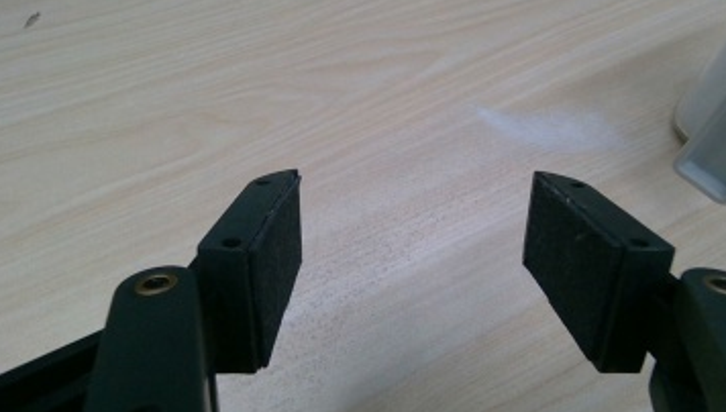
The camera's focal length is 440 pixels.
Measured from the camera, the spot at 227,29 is 25 centimeters away.
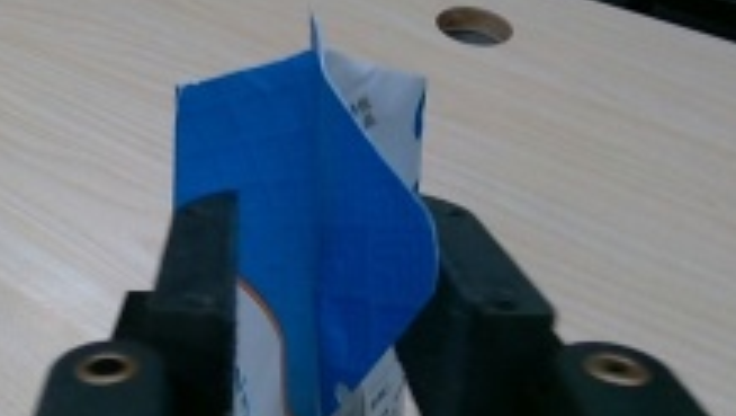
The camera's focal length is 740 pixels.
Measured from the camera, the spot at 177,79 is 42 centimeters away.
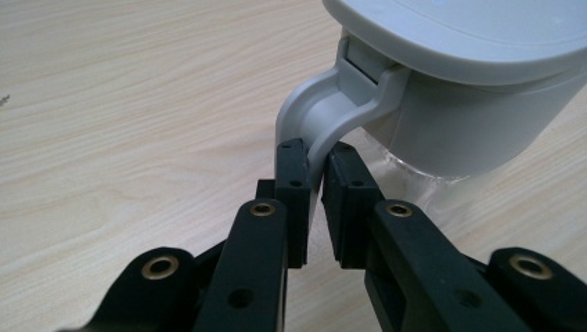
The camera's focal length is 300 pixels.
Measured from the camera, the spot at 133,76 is 25 centimeters away.
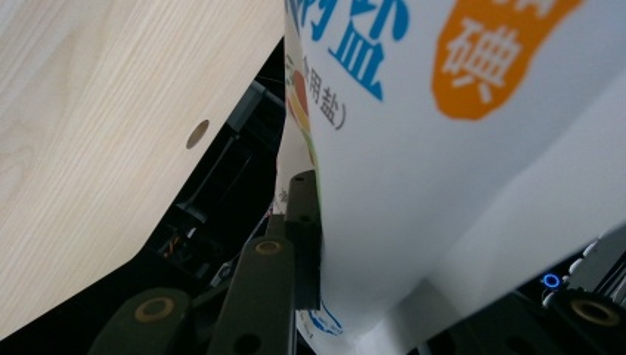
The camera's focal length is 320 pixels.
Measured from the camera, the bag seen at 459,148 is 5 centimeters away.
